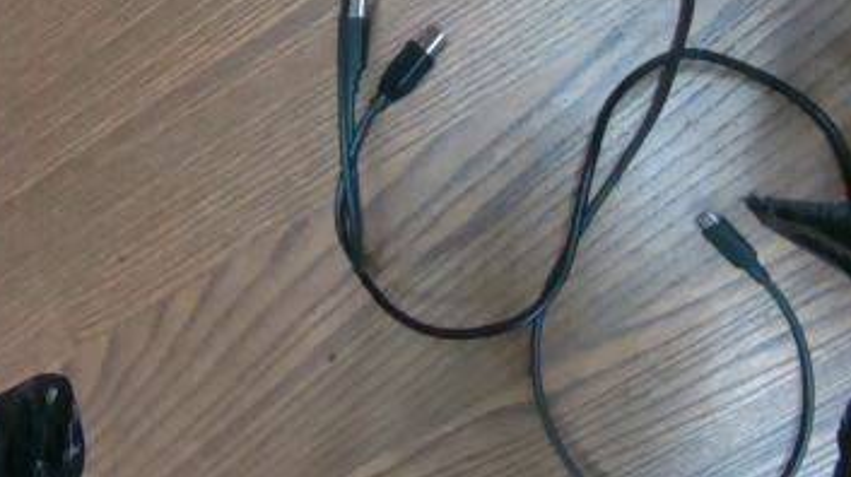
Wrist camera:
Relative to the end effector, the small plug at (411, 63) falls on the left.
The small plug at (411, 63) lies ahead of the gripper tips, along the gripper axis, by 28.4 cm.
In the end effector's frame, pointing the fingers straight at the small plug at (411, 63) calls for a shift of 2.8 cm left and 5.8 cm down.
